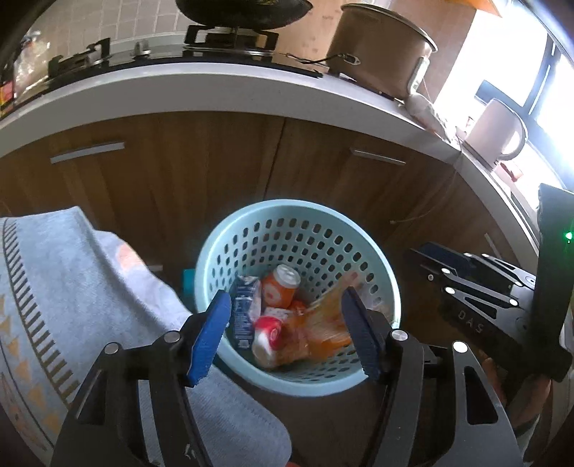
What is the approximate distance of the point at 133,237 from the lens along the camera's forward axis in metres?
0.377

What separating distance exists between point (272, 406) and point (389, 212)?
570 mm

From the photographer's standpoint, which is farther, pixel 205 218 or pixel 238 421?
pixel 205 218

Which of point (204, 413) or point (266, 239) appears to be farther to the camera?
point (266, 239)

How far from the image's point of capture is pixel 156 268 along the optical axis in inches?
18.71

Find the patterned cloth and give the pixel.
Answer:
(72, 287)

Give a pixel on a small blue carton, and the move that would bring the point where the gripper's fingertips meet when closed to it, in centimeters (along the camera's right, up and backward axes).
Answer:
[246, 309], offset (-6.9, -8.6, -22.6)

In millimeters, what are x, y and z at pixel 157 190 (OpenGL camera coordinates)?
(-214, 78, -313)

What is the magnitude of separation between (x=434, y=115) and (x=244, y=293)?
495 millimetres

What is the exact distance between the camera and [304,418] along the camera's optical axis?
0.372 meters

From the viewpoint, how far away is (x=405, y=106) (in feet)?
1.376

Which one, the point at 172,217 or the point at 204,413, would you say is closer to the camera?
the point at 204,413

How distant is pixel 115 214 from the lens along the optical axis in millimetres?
314

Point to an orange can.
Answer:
[280,289]

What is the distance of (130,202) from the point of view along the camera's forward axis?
30.8 centimetres

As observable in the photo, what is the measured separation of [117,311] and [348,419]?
529mm

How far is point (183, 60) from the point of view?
215 millimetres

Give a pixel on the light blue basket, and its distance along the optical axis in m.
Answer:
[389,284], 0.295 m

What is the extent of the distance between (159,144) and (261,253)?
0.251 meters

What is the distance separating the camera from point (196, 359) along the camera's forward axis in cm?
6.8

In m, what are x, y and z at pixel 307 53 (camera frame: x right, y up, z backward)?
(0.073, 0.645, -0.572)
